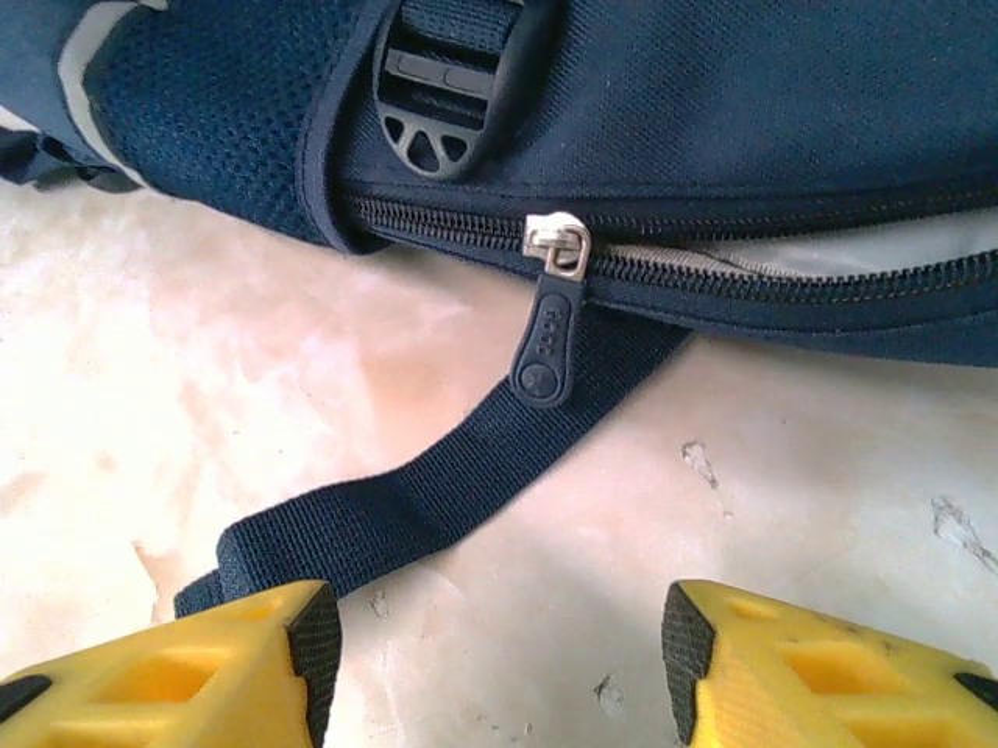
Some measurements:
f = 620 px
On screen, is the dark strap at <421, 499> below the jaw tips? no
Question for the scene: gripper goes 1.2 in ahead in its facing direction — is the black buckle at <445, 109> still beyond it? yes
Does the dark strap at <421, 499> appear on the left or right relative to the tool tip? left
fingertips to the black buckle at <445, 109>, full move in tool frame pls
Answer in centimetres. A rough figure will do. left by 1; up by 7; forward by 6
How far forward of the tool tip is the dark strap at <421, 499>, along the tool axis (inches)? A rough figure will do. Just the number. 2
